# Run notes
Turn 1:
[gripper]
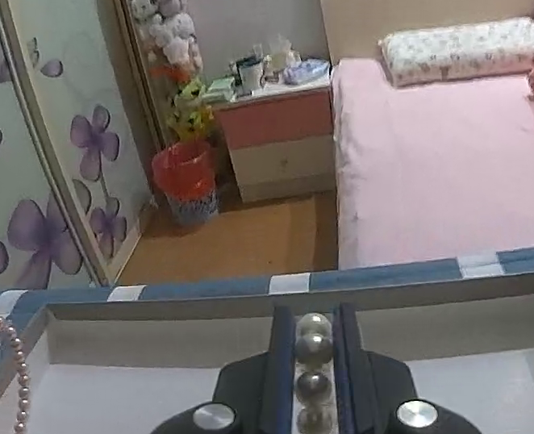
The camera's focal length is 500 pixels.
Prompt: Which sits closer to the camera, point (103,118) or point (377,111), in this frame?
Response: Should be point (377,111).

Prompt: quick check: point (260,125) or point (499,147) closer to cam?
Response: Point (499,147), by the look of it.

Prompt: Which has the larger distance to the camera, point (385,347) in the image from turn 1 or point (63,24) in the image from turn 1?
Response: It's point (63,24) in the image from turn 1.

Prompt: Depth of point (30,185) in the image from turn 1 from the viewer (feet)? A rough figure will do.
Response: It's roughly 5 feet from the lens.

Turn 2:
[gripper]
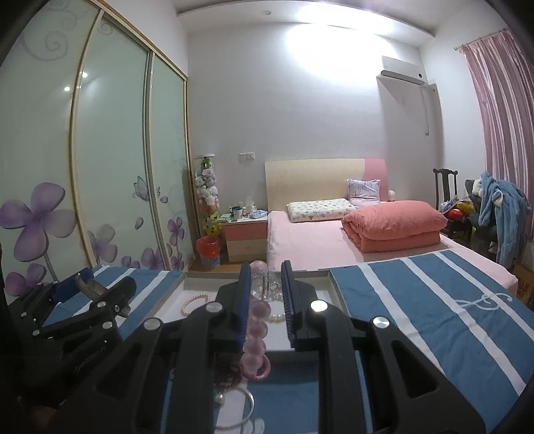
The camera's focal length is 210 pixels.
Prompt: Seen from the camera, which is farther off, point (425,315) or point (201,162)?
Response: That would be point (201,162).

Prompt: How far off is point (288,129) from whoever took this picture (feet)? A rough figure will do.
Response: 7 feet from the camera.

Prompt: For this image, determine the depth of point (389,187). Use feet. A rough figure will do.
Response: It's about 7 feet away.

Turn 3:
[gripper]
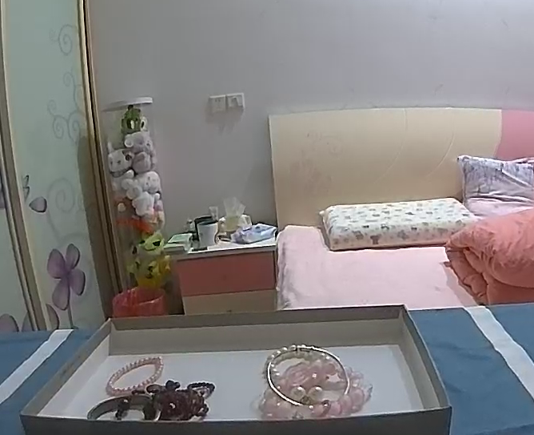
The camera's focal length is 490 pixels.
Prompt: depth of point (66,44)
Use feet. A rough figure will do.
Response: Roughly 7 feet.

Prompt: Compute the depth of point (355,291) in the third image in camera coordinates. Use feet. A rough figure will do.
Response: 5 feet from the camera.

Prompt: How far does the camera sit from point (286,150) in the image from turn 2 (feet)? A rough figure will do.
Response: The depth is 7 feet.

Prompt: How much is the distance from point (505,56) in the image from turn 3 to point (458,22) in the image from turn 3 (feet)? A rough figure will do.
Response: Somewhere around 1 foot.

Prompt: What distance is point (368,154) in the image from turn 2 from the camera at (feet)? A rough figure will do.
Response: Point (368,154) in the image from turn 2 sits about 7 feet away.

